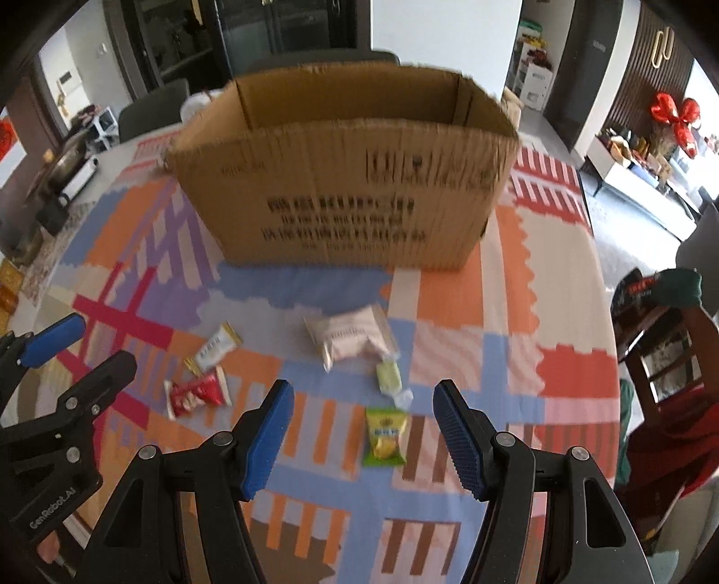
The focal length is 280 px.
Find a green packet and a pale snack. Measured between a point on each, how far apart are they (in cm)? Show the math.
Green packet: pixel (385, 422), depth ≈ 19.2 cm
Pale snack: pixel (345, 335), depth ≈ 20.2 cm
Gap in the image plane ≈ 7.1 cm
Depth gap = 20.2 - 19.2 = 1.0 cm
Total distance = √(gap in the image plane² + depth gap²) = √(7.1² + 1.0²) = 7.2 cm
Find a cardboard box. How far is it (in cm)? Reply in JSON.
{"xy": [358, 163], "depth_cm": 14.7}
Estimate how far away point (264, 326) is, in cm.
23.5
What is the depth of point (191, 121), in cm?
14.5
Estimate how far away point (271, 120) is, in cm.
23.7
